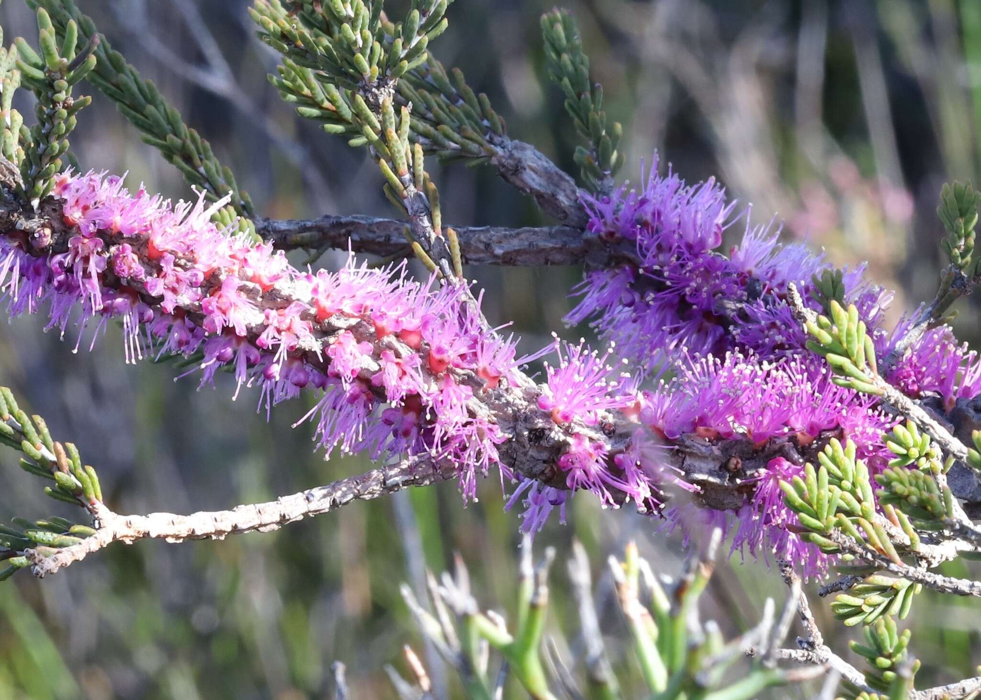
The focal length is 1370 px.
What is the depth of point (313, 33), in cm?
18.2
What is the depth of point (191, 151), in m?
0.199
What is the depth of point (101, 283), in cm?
17.0
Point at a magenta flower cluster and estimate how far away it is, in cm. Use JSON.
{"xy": [696, 277], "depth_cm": 19.6}
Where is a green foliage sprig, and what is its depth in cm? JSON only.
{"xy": [51, 100], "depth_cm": 16.2}
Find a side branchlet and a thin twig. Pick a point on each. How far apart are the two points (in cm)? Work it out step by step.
Side branchlet: at (581, 101), depth: about 20.9 cm
Thin twig: at (470, 239), depth: about 19.5 cm
Difference across the image: about 2.8 cm
Depth difference = 20.9 - 19.5 = 1.4 cm
Total distance = sqrt(difference across the image^2 + depth difference^2) = sqrt(2.8^2 + 1.4^2) = 3.1 cm
